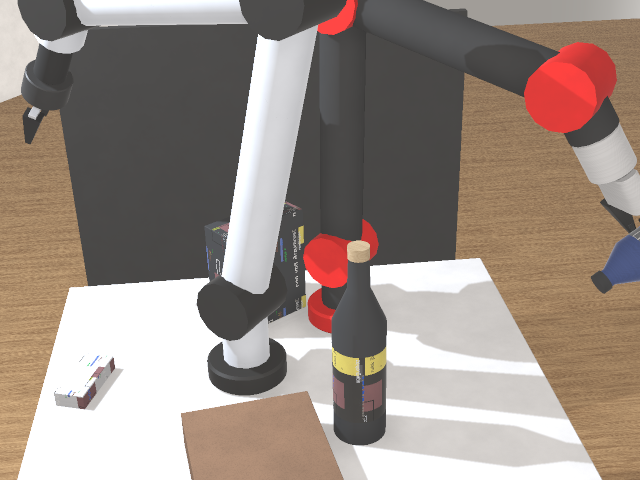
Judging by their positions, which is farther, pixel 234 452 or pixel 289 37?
pixel 234 452

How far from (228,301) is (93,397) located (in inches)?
10.81

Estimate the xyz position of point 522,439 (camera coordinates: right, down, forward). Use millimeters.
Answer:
(289, 285, 1307)

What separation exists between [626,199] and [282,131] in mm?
459

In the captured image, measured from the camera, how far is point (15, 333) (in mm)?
2798

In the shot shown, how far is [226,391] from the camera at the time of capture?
1.415 meters

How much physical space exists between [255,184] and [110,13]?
303 millimetres

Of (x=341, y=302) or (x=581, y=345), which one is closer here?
(x=341, y=302)

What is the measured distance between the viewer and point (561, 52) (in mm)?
1168

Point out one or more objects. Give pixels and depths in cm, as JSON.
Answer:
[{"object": "bottle", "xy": [359, 355], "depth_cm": 123.3}]

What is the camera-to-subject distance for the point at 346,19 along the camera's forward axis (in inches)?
51.39

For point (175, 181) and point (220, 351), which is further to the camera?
point (175, 181)

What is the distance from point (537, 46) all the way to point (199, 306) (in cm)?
61.5

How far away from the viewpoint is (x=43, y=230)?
342.5 centimetres

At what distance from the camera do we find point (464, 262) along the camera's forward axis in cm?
177.4

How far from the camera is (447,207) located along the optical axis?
198.9 centimetres

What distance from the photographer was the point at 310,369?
1.471 meters

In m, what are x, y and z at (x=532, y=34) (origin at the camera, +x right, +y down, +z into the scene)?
(1.325, -1.282, 5.713)
